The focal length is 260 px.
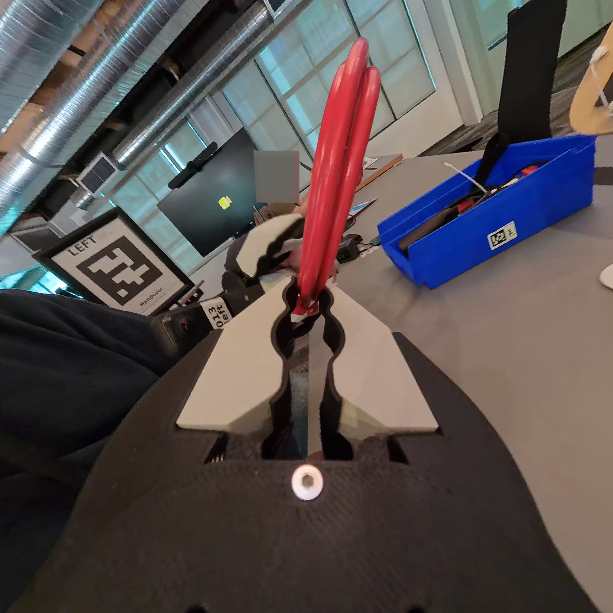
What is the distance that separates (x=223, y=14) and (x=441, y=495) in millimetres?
5526

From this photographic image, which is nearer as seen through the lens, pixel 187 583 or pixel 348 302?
pixel 187 583

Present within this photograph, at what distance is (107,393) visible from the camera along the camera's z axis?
0.32m

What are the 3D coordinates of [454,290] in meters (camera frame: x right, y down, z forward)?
(0.249, -0.026, 0.431)

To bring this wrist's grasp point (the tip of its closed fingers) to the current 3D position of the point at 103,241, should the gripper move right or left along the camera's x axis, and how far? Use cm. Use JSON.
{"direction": "left", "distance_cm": 58.4}

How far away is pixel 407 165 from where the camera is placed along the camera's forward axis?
149.1 cm

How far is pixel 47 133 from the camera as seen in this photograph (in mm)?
2770

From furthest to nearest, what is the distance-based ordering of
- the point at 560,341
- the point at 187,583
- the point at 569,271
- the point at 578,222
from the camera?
1. the point at 578,222
2. the point at 569,271
3. the point at 560,341
4. the point at 187,583

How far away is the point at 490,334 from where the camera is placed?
1.077 ft

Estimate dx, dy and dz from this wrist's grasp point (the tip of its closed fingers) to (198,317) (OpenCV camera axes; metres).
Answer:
(-0.108, 0.026, 0.104)

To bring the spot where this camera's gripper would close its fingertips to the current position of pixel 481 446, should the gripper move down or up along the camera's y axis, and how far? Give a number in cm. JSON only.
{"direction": "down", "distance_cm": 4.7}

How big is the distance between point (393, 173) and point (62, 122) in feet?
11.54

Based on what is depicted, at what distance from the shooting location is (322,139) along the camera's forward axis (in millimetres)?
81

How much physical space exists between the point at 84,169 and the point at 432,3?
18.908ft

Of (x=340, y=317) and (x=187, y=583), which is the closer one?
(x=187, y=583)

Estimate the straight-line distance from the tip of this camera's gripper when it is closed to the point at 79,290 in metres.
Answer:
0.84

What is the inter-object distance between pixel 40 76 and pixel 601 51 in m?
3.62

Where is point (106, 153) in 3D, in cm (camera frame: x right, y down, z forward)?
(-315.0, -240.9, 405.6)

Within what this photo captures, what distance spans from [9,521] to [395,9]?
6118mm

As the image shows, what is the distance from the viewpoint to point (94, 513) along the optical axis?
0.158 ft

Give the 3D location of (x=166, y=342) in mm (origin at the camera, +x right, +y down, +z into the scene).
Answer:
(-123, 31, 227)

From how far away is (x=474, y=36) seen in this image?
145.14 inches

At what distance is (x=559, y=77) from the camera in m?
3.32

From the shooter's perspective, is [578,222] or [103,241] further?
[103,241]

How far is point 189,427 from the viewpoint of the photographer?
0.207 ft

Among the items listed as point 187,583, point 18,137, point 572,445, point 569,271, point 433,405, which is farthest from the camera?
point 18,137

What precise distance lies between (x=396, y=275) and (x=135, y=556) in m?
0.60
